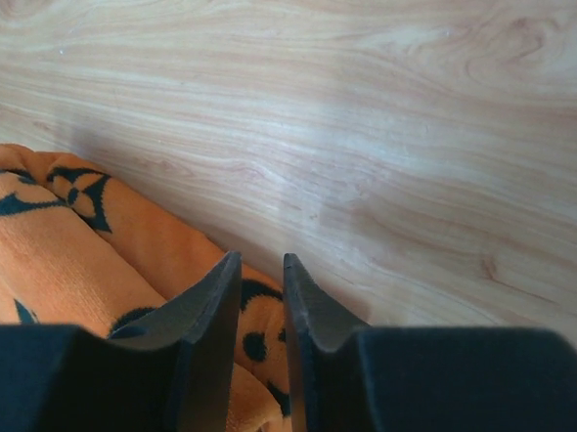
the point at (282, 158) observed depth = 177 mm
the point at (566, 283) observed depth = 126 mm
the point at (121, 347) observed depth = 42 mm
